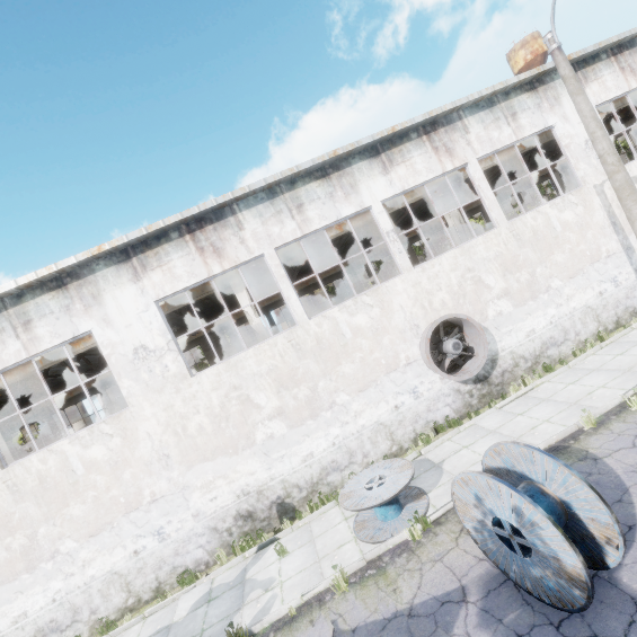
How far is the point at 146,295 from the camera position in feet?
36.7

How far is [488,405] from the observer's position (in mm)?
11928

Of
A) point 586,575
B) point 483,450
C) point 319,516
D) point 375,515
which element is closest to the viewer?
point 586,575

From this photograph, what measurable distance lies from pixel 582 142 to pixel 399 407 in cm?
1247

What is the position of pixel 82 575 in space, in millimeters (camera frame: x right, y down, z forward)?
(-6762, 7377, 10219)

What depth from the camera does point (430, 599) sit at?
20.1 ft

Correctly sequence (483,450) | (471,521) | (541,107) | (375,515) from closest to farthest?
1. (471,521)
2. (375,515)
3. (483,450)
4. (541,107)

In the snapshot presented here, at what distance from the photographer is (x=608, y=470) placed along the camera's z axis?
704 cm

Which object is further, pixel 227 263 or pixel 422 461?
pixel 227 263

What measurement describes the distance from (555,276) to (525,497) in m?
11.3

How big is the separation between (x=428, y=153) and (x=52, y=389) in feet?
98.2

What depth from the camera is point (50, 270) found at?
10.5m

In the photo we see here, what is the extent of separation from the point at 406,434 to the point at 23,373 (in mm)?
13847

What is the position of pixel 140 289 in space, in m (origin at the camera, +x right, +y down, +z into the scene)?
(-5.52, -0.90, 11.19)

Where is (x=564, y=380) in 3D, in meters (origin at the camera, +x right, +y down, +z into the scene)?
(7.91, 2.01, 11.58)

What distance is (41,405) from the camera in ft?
79.2

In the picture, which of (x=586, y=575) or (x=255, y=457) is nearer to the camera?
(x=586, y=575)

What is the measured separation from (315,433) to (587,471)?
7.06 m

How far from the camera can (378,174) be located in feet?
41.7

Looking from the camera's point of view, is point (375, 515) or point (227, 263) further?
point (227, 263)

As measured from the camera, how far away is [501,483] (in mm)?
4903

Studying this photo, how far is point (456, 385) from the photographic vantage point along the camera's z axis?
12385 millimetres

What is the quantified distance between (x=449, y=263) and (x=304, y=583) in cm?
1046
